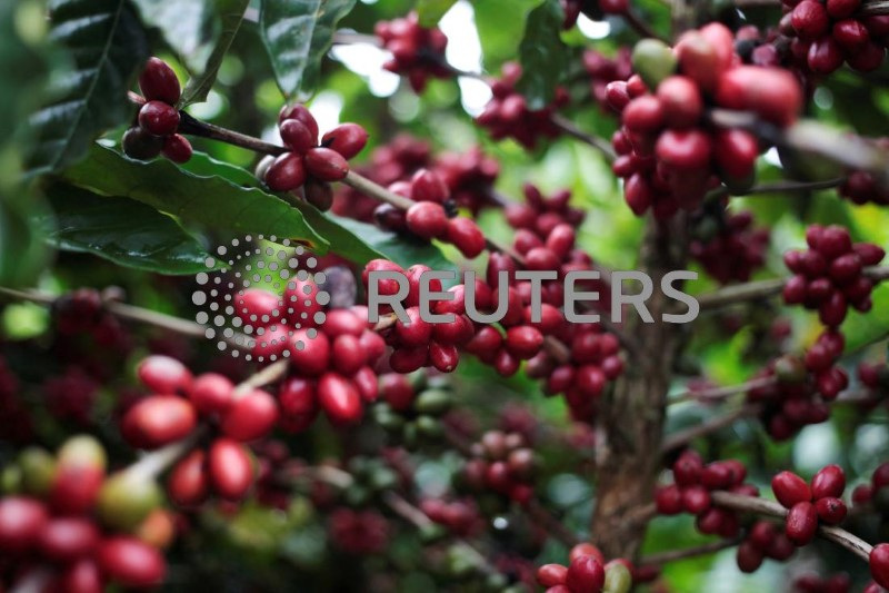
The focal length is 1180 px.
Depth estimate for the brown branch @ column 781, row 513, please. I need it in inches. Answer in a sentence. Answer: The depth of the brown branch @ column 781, row 513 is 14.2 inches.
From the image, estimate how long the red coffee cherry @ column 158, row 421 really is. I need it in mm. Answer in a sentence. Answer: The actual length of the red coffee cherry @ column 158, row 421 is close to 17 millimetres.
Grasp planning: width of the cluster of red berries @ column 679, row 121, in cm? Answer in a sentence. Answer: The cluster of red berries @ column 679, row 121 is approximately 4.2 centimetres in width.
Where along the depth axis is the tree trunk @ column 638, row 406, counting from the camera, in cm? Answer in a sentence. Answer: The distance from the camera to the tree trunk @ column 638, row 406 is 45.9 centimetres.
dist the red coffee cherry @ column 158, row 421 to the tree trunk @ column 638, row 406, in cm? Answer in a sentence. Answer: The estimated distance from the tree trunk @ column 638, row 406 to the red coffee cherry @ column 158, row 421 is 23.8 centimetres.
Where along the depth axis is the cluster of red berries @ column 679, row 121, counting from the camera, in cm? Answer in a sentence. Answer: The z-distance from the camera to the cluster of red berries @ column 679, row 121 is 28.6 centimetres.
